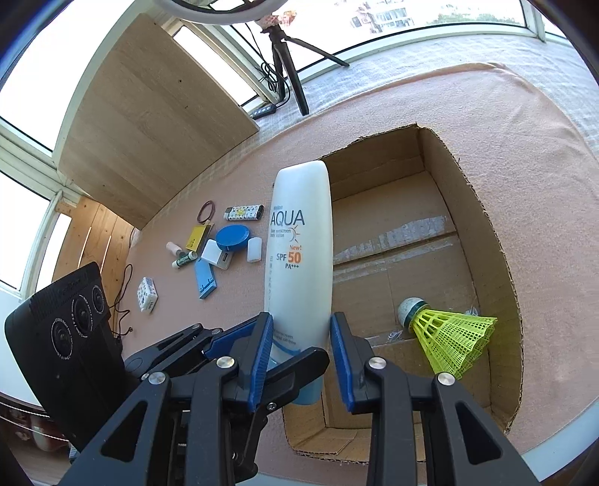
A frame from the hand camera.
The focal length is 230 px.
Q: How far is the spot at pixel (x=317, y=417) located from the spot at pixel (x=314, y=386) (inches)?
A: 3.5
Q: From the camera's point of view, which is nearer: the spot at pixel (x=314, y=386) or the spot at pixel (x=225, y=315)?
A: spot at pixel (x=314, y=386)
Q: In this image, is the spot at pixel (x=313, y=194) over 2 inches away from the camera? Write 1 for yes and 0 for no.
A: 1
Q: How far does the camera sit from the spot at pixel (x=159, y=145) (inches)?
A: 16.7
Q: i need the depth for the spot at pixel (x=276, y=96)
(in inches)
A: 17.2
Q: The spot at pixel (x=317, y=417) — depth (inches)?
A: 6.8
